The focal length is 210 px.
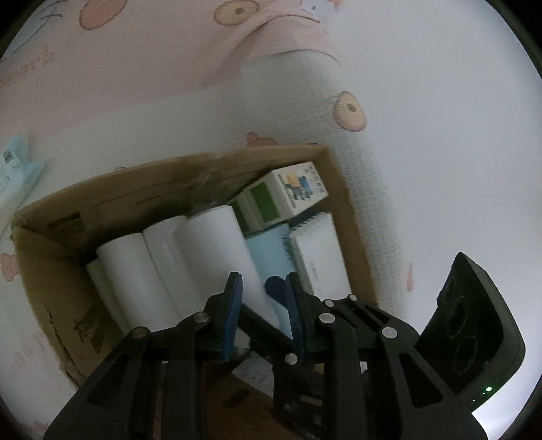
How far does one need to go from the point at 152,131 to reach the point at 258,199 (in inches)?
8.26

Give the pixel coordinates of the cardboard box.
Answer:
[112,196]

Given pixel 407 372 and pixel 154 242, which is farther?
pixel 154 242

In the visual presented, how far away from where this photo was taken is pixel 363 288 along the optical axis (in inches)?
9.88

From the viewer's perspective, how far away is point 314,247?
211mm

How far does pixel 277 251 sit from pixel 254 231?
0.031 m

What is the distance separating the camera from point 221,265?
140 mm

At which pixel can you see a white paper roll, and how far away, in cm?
(217, 250), 14.0 cm

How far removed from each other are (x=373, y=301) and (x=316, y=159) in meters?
0.199

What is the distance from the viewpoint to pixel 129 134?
22.8cm

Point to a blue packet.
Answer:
[14, 169]

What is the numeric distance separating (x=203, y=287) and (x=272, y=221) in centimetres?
8.7

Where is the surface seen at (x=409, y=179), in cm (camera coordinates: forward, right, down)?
(27.6, 22.5, -7.5)

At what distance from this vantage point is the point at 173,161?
0.094 metres

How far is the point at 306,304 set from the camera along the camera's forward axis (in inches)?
3.71

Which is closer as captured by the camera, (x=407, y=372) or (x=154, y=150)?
(x=407, y=372)

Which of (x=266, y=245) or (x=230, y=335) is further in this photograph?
(x=266, y=245)

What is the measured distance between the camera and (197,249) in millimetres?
137

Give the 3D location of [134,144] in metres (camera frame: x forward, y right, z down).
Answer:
(0.235, -0.193, -0.117)

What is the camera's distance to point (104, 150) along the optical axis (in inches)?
7.97
